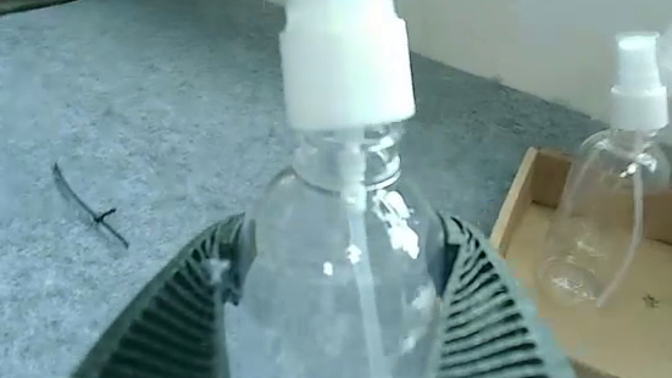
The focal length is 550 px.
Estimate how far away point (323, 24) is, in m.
0.095
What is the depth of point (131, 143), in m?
0.397
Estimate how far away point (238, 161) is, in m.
0.385
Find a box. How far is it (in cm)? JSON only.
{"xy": [653, 353], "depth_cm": 26.5}
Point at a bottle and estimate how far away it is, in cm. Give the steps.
Pixel: (620, 164)
Edges: (576, 156), (665, 188)
Apparent span = √((665 - 576)² + (188 - 156)²) = 95 px
True span ≈ 4.4 cm
Depth = focal length × true span / apparent span = 550 × 4.4 / 95 = 25.5 cm
